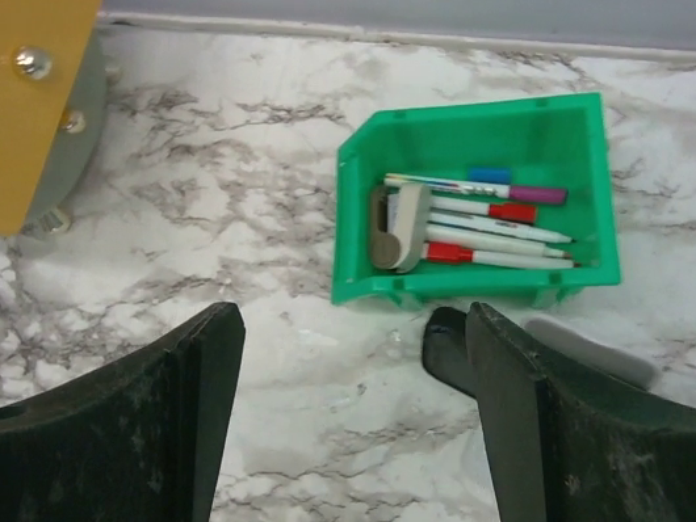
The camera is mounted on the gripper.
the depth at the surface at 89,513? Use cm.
7.3
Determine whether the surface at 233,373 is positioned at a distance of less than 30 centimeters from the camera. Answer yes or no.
Yes.
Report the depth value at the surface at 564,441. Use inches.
2.8
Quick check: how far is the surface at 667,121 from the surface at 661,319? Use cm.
14.8
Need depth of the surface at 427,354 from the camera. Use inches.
11.5
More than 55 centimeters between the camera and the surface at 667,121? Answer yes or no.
No.
